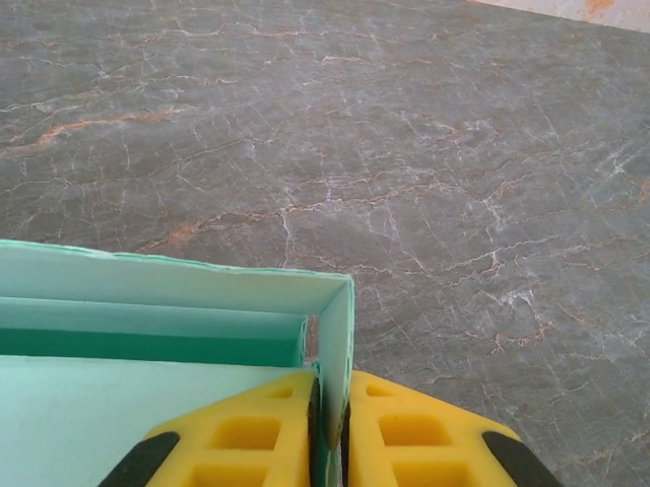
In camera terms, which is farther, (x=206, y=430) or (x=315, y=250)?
(x=315, y=250)

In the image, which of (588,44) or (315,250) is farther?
(588,44)

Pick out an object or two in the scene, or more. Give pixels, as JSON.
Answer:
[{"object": "paper box", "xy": [184, 305]}]

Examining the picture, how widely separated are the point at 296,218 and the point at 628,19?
1.660ft

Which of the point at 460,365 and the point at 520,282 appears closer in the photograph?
the point at 460,365

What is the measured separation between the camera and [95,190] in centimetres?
23.5

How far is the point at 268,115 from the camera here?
11.53 inches

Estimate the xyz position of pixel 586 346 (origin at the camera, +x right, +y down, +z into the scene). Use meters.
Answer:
(0.155, 0.064, 0.236)

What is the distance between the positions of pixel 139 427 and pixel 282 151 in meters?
0.209

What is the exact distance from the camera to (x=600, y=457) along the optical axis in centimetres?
20.3

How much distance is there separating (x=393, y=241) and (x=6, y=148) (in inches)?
9.62

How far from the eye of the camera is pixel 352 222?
0.255 metres

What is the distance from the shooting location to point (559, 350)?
0.760 feet

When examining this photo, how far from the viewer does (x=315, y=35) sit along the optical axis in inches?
14.12

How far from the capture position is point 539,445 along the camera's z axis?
0.658 feet

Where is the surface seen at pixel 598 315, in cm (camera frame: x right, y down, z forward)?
(17.1, 4.8, 25.0)

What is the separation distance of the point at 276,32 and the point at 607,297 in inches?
13.08

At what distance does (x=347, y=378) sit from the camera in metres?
0.078
